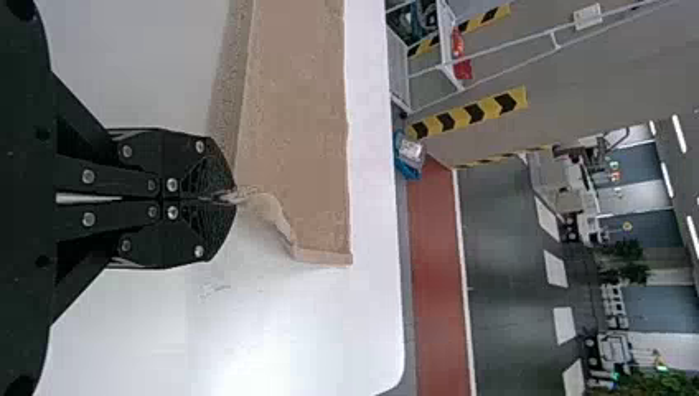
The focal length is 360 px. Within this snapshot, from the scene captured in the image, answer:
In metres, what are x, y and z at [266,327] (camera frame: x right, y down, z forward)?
(-0.089, 0.131, 0.356)

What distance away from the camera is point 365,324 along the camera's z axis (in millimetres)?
483

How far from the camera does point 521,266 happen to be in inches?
178.40

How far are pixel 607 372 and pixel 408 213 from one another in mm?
7611

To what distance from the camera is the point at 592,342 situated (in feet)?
25.102

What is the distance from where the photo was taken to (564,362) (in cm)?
550.9

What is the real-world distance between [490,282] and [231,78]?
353.1cm

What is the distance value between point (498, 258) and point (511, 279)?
442mm

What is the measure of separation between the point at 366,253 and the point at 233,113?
26.5 centimetres

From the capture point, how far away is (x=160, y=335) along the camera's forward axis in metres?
0.277

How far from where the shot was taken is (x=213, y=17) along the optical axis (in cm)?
37.0

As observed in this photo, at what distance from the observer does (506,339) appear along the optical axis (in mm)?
3561

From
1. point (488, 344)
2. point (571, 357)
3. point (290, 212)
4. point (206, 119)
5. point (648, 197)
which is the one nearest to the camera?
point (206, 119)

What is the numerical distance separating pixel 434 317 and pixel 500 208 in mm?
2291

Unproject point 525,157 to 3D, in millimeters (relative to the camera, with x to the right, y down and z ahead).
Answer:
(2930, -670, 6138)

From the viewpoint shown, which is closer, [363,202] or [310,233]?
[310,233]

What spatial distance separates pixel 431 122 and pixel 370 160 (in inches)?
76.65

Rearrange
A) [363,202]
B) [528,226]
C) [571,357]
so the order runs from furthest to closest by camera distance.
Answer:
1. [571,357]
2. [528,226]
3. [363,202]

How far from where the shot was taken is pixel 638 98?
2.020 metres

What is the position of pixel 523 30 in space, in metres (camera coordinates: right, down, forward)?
(1.015, -1.000, 2.139)

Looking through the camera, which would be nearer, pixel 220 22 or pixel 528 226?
pixel 220 22

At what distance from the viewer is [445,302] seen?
2.591 m

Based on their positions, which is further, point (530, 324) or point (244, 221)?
point (530, 324)
